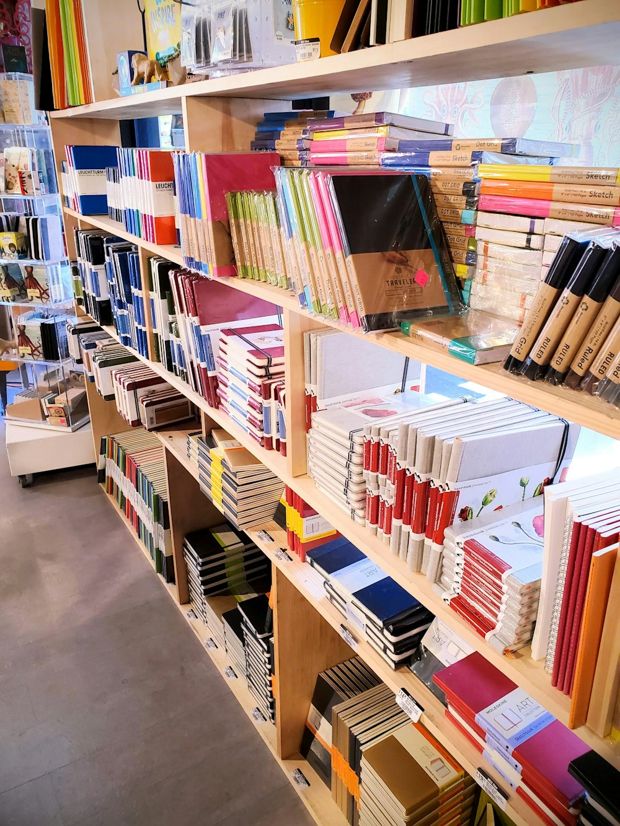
The camera is separated from the hardcover notebook @ (394, 248) by 94.5 centimeters.
A straight line from the red notebook @ (529, 753) to the hardcover notebook @ (394, 248) would be 61.2 centimeters long.
The camera sees point (399, 188) at a depth of 94.7 centimeters.
The depth of the red notebook @ (529, 753) is 93.2 centimeters.
Relative to the camera, point (549, 598) sits at a depth of 83.9 centimeters.
Point (491, 647) sits 89.4 centimeters from the camera.
